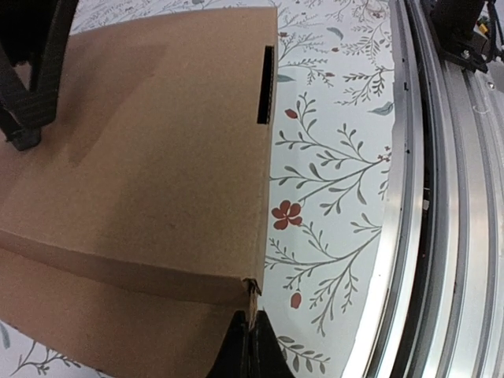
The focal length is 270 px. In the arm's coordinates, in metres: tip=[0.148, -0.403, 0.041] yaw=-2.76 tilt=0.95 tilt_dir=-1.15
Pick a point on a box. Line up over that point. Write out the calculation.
Box: at (134, 216)
Spot straight below the gripper: (250, 323)
Error right in the image ~ -0.042 m
Error up in the image ~ 0.035 m
Image right, in the arm's axes = (cos(yaw), sin(yaw)) = (cos(-2.76), sin(-2.76)) = (-0.928, -0.372)
Image up, in the arm's axes = (-sin(yaw), cos(yaw)) = (0.372, -0.928)
Move = error right * image right + error up * image up = -0.042 * (-0.928, -0.372) + 0.035 * (0.372, -0.928) = (0.052, -0.017) m
New position = tip + move = (0.148, -0.403) + (0.052, -0.017) = (0.200, -0.420) m
Distance to move = sqrt(0.052**2 + (-0.017)**2) = 0.055 m
Lined up before moving (within 0.02 m)? 0.055 >= 0.02, so no
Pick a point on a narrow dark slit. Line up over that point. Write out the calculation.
Narrow dark slit: at (264, 82)
Spot straight below the gripper: (250, 323)
Error right in the image ~ 0.008 m
Error up in the image ~ 0.099 m
Image right, in the arm's axes = (cos(yaw), sin(yaw)) = (cos(-2.76), sin(-2.76)) = (-0.928, -0.372)
Image up, in the arm's axes = (-sin(yaw), cos(yaw)) = (0.372, -0.928)
Move = error right * image right + error up * image up = 0.008 * (-0.928, -0.372) + 0.099 * (0.372, -0.928) = (0.029, -0.095) m
New position = tip + move = (0.148, -0.403) + (0.029, -0.095) = (0.177, -0.498) m
Distance to move = sqrt(0.029**2 + (-0.095)**2) = 0.099 m
Lined up before moving (within 0.02 m)? 0.099 >= 0.02, so no
